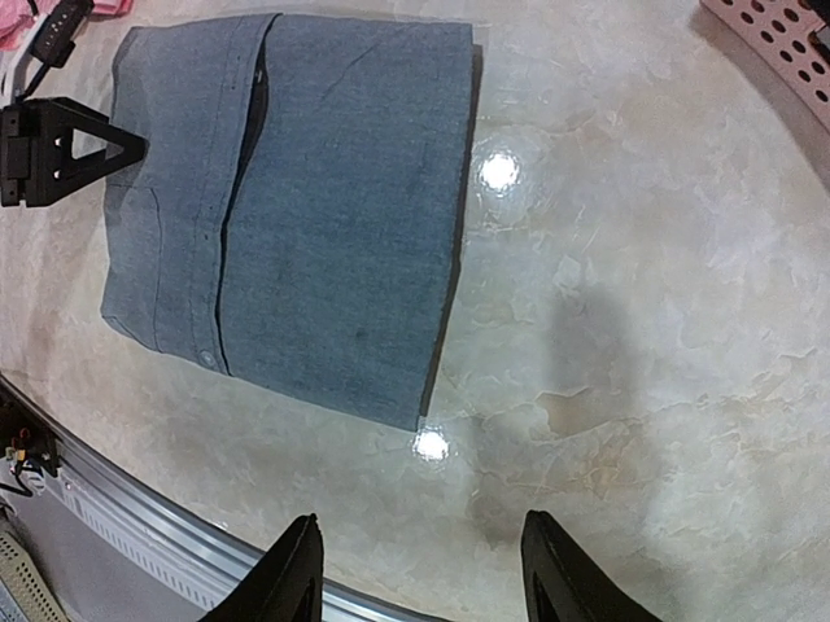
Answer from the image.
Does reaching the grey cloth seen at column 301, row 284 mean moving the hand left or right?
left
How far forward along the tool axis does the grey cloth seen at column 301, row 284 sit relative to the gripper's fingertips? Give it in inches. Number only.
6.2
